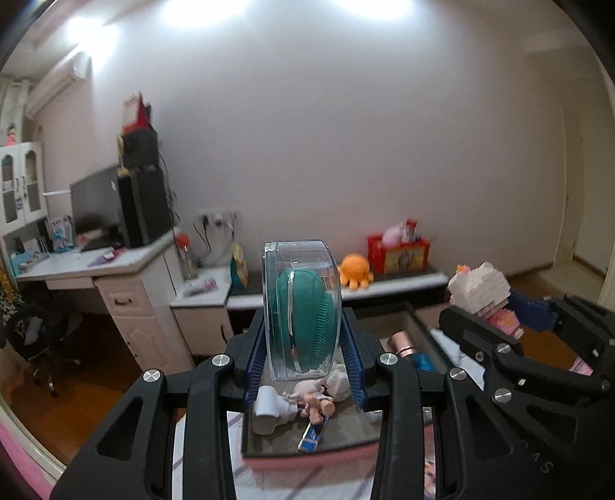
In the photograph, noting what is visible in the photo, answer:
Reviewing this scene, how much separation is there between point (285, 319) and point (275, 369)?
1.09 inches

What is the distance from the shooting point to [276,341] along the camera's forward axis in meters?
0.090

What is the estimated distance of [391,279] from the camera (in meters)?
1.176

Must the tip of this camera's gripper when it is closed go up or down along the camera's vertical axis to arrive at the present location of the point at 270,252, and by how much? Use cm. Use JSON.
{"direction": "up", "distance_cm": 3.5}

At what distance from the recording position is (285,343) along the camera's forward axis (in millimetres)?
89

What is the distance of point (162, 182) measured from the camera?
1073mm

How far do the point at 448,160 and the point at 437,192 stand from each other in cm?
24.0

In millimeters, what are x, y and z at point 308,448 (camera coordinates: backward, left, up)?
(-201, -8, -221)

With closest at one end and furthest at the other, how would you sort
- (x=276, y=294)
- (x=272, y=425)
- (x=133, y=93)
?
(x=276, y=294) < (x=272, y=425) < (x=133, y=93)

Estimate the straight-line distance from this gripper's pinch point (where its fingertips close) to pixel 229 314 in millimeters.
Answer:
1036

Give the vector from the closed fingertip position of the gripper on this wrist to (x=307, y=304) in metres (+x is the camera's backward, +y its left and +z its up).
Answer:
(0.039, -0.003, 0.015)

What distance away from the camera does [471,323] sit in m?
0.086

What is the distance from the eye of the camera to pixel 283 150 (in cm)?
117.6

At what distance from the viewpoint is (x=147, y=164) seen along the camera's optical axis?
3.083 feet

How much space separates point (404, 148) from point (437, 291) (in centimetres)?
84.2

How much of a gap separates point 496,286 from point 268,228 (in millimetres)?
1268

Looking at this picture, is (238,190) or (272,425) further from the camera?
(238,190)

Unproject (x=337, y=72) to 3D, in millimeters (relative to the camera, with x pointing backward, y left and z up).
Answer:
(-1029, -202, 1006)

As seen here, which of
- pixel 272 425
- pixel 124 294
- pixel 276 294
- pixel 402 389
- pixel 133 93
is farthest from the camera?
pixel 133 93

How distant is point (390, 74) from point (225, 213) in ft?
4.226

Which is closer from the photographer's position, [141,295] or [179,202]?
[141,295]

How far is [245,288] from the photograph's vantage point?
3.970 feet

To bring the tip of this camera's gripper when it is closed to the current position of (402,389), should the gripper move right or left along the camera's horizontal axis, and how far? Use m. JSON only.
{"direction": "right", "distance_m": 0.031}

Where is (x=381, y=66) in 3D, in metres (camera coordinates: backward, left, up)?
(-1.018, -0.472, 1.100)

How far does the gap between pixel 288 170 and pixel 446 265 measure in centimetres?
129.8

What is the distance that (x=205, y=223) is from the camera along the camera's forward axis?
1.263 meters

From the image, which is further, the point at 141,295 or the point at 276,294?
the point at 141,295
